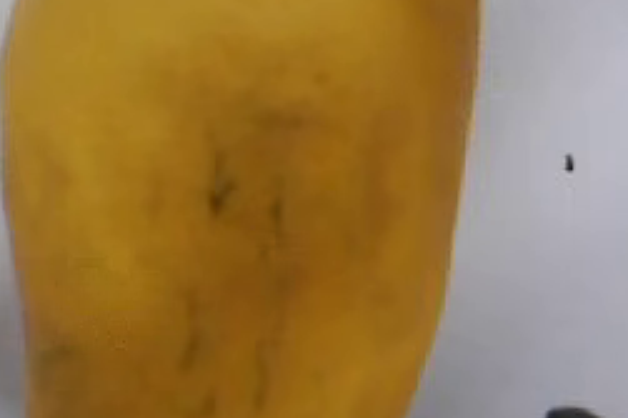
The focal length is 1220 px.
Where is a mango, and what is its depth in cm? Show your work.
Location: (238, 138)
Opposite edges: (3, 176), (459, 176)
Apparent size = 459 - 3 = 456 px
True size ≈ 5.8 cm
Distance = focal length · true size / apparent size = 1220 · 5.8 / 456 = 15.5 cm
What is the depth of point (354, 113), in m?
0.142
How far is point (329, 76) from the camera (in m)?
0.140
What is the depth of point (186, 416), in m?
0.155
